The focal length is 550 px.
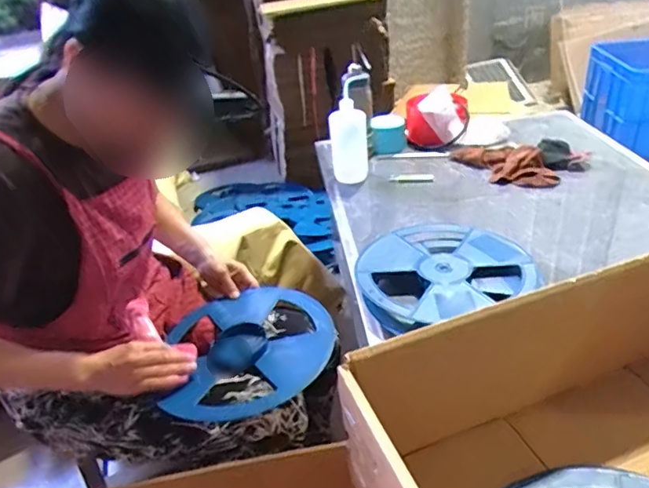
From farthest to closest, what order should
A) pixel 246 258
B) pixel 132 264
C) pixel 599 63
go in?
1. pixel 599 63
2. pixel 246 258
3. pixel 132 264

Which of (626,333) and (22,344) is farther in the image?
(22,344)

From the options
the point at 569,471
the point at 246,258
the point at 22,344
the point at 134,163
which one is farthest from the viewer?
the point at 246,258

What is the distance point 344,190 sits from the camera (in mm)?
1429

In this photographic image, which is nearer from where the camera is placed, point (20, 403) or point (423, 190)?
point (20, 403)

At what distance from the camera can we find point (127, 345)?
0.883 m

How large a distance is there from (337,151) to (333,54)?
3.276 ft

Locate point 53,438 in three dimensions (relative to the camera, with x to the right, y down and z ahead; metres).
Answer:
(-0.456, 0.327, 0.919)

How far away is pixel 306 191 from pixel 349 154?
0.896 metres

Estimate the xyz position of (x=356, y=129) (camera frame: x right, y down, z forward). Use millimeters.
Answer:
(82, -293, 1394)

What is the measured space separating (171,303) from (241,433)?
1.073 ft

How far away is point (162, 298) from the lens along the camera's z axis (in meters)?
1.064

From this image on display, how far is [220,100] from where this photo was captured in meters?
0.686

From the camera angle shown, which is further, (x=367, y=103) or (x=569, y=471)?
(x=367, y=103)

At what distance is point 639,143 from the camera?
91.80 inches

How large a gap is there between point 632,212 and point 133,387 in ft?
3.452

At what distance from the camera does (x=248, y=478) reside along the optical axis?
791mm

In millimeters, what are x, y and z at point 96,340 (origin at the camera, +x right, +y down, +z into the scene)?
(-380, 162, 911)

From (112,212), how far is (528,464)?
75.1 cm

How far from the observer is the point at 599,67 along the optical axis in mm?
2463

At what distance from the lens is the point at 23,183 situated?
0.784 meters

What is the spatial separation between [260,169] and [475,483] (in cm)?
190.7

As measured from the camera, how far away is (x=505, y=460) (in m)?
0.763
